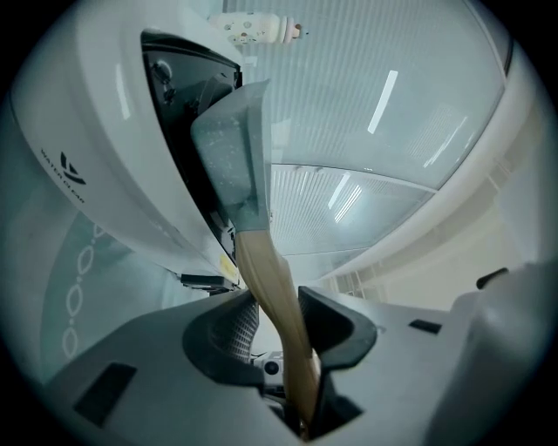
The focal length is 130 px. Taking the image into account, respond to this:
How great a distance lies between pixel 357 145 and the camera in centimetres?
48.5

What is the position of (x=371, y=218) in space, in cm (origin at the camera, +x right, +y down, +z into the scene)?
(81.6, -3.5, 102.5)

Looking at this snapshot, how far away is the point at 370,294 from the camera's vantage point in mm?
2605

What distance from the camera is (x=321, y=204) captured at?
2.656 ft

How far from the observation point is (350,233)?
1.203 meters

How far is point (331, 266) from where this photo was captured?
2409mm

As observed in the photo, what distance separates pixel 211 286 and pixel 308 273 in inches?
110.52

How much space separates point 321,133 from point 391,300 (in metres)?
3.365

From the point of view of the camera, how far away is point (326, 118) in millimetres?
397

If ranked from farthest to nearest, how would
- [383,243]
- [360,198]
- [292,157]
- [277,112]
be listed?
[383,243] → [360,198] → [292,157] → [277,112]

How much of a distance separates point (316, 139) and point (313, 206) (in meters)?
0.426

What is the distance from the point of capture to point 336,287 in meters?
3.123

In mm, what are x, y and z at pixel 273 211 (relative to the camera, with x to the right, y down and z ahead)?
(-38, -69, 829)

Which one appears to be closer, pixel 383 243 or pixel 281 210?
pixel 281 210

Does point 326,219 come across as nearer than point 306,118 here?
No

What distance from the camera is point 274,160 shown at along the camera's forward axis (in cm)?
53.2

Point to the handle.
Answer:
[259, 266]

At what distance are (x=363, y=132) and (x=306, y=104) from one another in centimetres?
27.0
